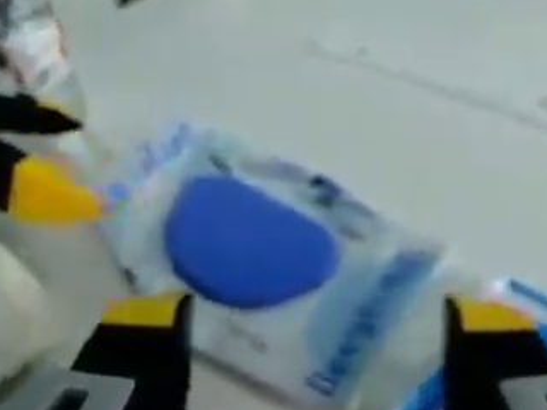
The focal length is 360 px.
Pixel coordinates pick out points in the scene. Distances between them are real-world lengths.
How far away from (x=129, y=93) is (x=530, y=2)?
649 mm

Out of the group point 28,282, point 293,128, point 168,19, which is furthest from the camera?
point 168,19

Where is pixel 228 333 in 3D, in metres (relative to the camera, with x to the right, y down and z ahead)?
(-0.022, 0.063, 0.167)

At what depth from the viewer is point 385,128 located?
26.8 centimetres

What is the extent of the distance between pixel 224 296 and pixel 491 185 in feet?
0.607

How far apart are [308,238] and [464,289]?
91 millimetres

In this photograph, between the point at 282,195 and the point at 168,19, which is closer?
the point at 282,195

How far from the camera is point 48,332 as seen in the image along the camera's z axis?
0.184m

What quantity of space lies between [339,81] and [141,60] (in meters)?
0.253

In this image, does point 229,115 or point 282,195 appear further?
point 229,115

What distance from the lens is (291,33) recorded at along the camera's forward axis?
0.402 metres

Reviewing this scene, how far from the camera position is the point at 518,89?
0.922ft

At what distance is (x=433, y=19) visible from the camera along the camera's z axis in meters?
0.401

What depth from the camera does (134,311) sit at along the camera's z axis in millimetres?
100

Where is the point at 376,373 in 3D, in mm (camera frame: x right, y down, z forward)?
(47, 83, 157)

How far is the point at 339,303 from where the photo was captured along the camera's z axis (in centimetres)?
17.1

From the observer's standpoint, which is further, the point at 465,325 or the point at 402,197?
the point at 402,197

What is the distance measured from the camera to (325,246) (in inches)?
7.56

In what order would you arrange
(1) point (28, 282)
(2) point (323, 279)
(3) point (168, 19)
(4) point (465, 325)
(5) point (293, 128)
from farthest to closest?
(3) point (168, 19), (5) point (293, 128), (1) point (28, 282), (2) point (323, 279), (4) point (465, 325)

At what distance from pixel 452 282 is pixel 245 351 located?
11.4cm

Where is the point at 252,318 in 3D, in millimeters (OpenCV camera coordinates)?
(-11, 57, 174)

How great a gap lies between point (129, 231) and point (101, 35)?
1.468 feet

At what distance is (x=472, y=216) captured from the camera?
204mm
